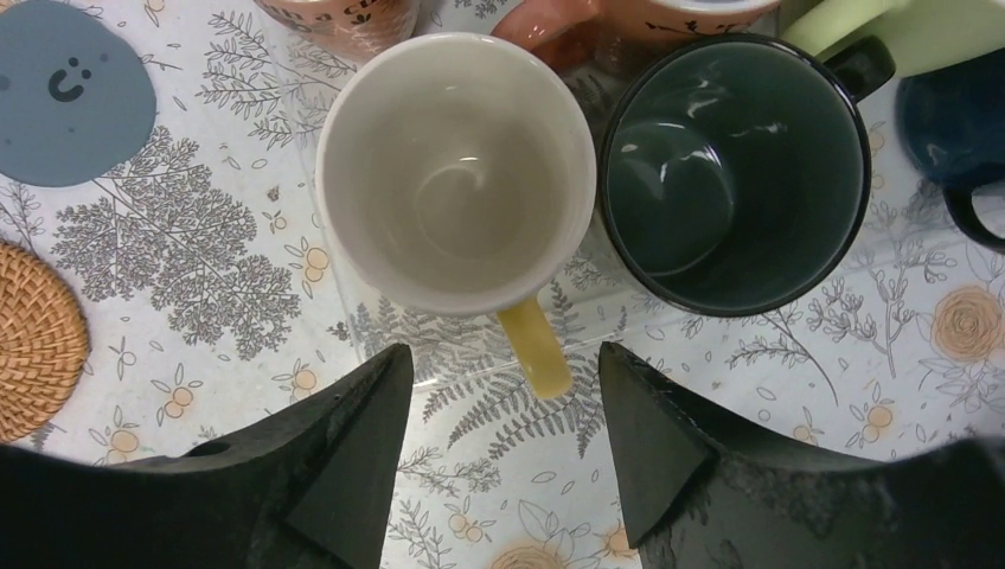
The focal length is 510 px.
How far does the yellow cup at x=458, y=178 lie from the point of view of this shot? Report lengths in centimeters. It's about 24.6 centimeters away.
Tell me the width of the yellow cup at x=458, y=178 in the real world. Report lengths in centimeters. 7.7 centimeters
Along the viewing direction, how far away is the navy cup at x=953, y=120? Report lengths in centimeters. Maybe 22.1 centimeters.
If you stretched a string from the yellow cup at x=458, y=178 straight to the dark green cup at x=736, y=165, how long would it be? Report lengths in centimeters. About 12.8 centimeters apart.
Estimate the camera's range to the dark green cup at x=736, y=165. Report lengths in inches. It's roughly 9.1 inches from the lens.
